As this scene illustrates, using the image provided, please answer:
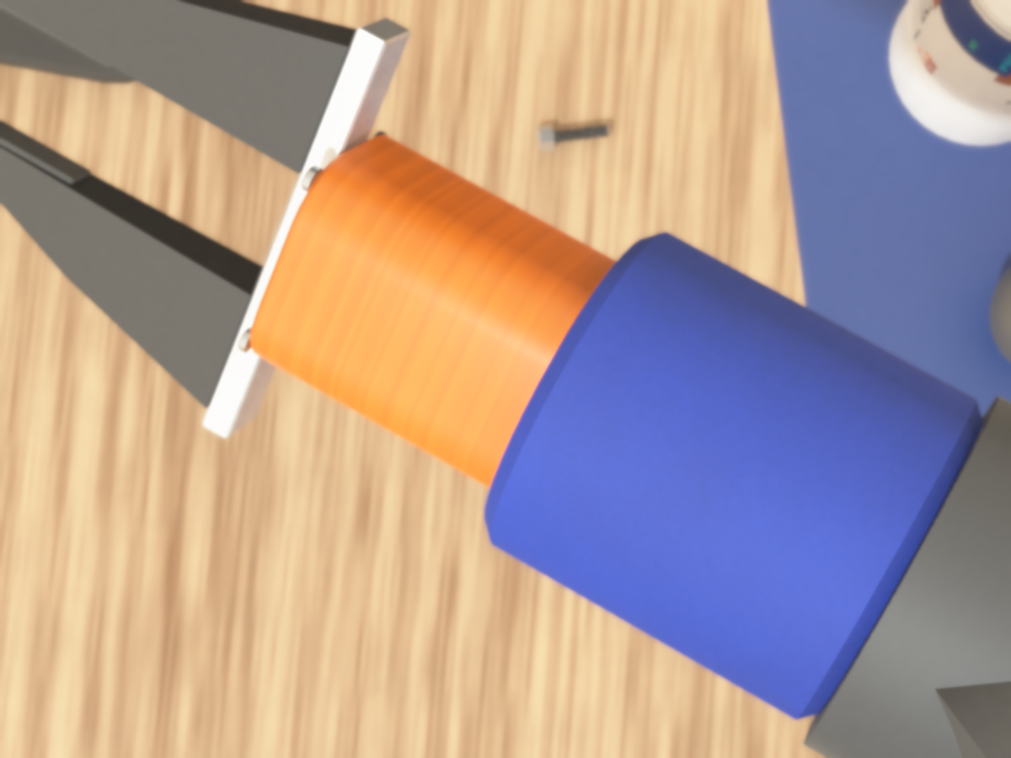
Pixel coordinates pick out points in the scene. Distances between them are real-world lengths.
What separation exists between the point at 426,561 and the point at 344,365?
324 millimetres

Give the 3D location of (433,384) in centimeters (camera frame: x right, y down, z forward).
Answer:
(-1.3, 0.1, 37.8)

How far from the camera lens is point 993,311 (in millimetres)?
688

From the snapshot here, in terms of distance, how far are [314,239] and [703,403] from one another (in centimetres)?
7.5

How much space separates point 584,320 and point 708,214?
36.2cm

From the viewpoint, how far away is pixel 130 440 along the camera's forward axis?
706mm

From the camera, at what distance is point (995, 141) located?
0.715 m

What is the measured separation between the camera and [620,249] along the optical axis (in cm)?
71.5

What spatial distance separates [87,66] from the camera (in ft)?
2.335

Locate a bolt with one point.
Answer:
(569,135)

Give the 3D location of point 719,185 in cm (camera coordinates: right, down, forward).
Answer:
(7.1, -6.4, 71.8)

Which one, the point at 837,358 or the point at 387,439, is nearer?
the point at 837,358

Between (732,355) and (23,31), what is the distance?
16.52 inches

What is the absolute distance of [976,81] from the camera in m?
0.658

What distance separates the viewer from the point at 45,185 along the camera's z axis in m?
0.410

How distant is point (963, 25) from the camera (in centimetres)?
63.2

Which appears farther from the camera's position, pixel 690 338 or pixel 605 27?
pixel 605 27
